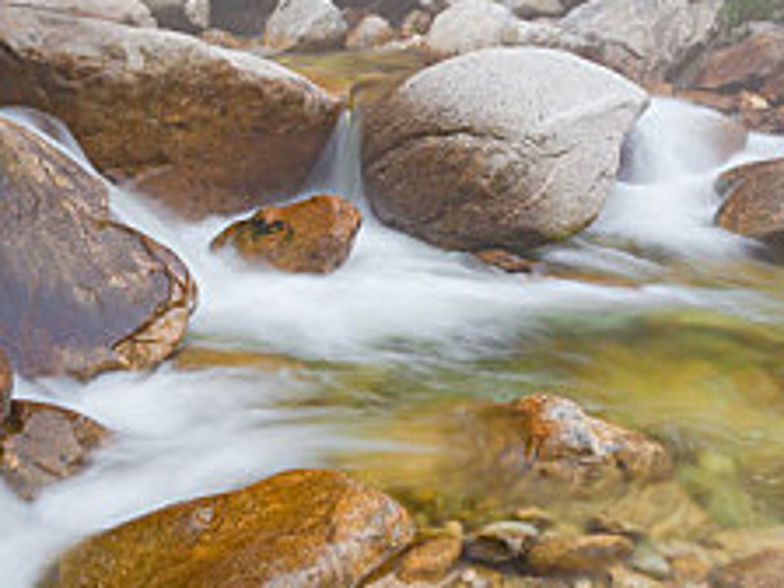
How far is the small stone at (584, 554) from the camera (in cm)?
268.4
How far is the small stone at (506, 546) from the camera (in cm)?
272.8
